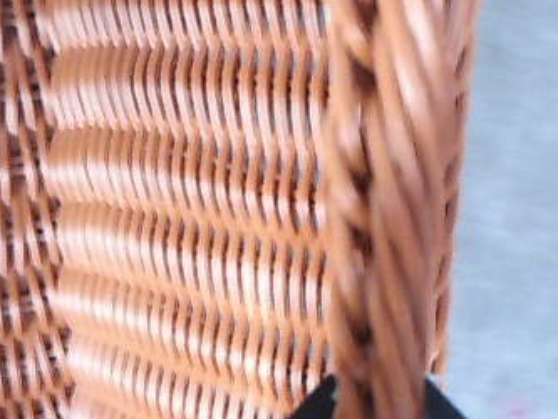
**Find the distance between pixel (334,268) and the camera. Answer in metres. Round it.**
approximately 0.10 m

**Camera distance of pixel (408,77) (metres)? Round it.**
approximately 0.10 m

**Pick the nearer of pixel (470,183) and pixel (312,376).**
pixel (312,376)

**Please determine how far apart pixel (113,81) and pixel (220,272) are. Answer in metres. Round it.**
approximately 0.07 m

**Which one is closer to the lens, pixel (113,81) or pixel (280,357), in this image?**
pixel (280,357)

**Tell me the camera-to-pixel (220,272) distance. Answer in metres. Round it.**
approximately 0.20 m

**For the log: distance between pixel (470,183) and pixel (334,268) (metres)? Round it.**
approximately 0.16 m

